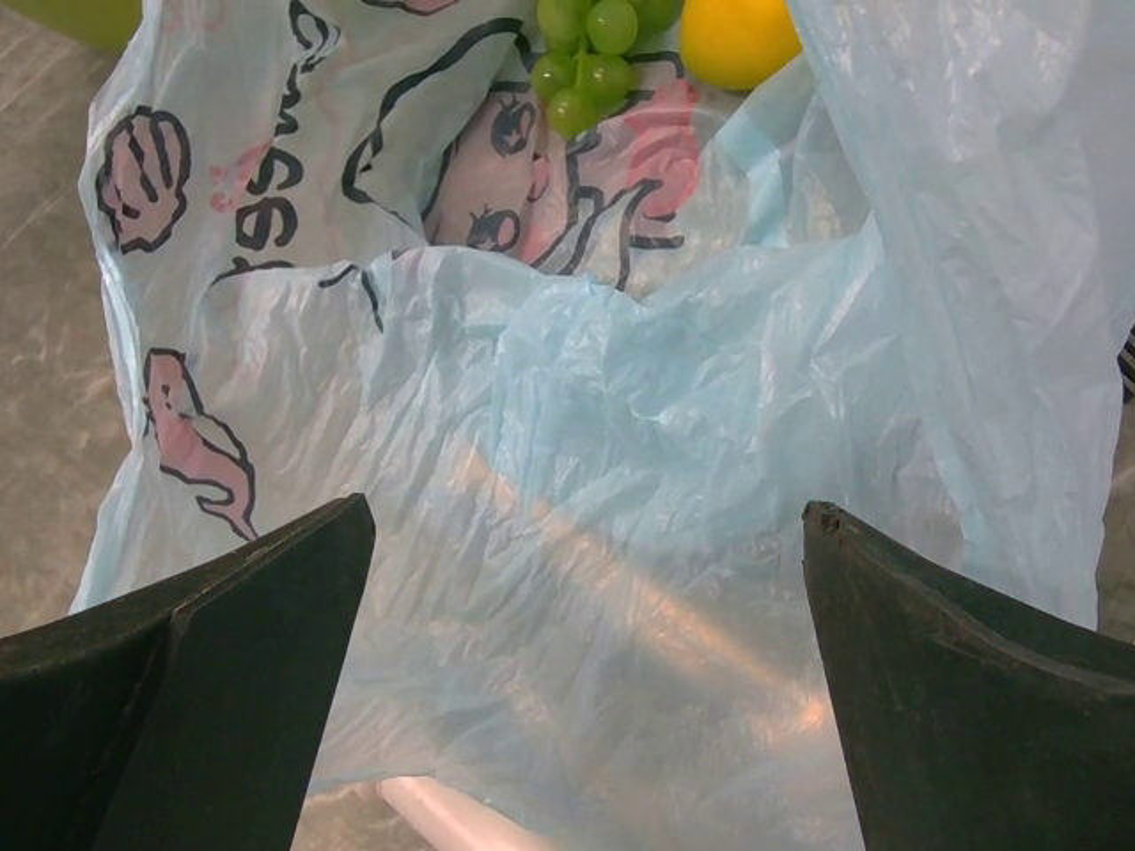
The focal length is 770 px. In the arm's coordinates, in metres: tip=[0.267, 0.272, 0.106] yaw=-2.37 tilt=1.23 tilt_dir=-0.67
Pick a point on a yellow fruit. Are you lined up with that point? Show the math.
Yellow fruit: at (740, 36)
Where the gripper would land, going straight down: (656, 556)
Gap right in the picture: about 0.029 m
Gap up in the picture: about 0.163 m
Picture right, in the arm's axes = (cos(yaw), sin(yaw)) = (cos(-2.37), sin(-2.37)) = (-0.717, -0.697)
Picture up, in the arm's axes = (-sin(yaw), cos(yaw)) = (0.697, -0.717)
Move = gap right * picture right + gap up * picture up = 0.029 * (-0.717, -0.697) + 0.163 * (0.697, -0.717) = (0.093, -0.137) m
New position = tip + move = (0.267, 0.272) + (0.093, -0.137) = (0.360, 0.135) m
Distance to move = sqrt(0.093^2 + (-0.137)^2) = 0.166 m
Lined up (within 0.02 m)? 0.166 >= 0.02, so no
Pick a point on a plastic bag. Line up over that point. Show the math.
Plastic bag: at (642, 408)
Where the gripper would land, going straight down: (656, 556)
Gap right in the picture: about 0.002 m
Gap up in the picture: about 0.033 m
Picture right, in the arm's axes = (cos(yaw), sin(yaw)) = (cos(-2.37), sin(-2.37)) = (-0.717, -0.697)
Picture up, in the arm's axes = (-sin(yaw), cos(yaw)) = (0.697, -0.717)
Move = gap right * picture right + gap up * picture up = 0.002 * (-0.717, -0.697) + 0.033 * (0.697, -0.717) = (0.022, -0.025) m
New position = tip + move = (0.267, 0.272) + (0.022, -0.025) = (0.289, 0.247) m
Distance to move = sqrt(0.022^2 + (-0.025)^2) = 0.033 m
Lined up already (within 0.02 m)? 0.033 >= 0.02, so no
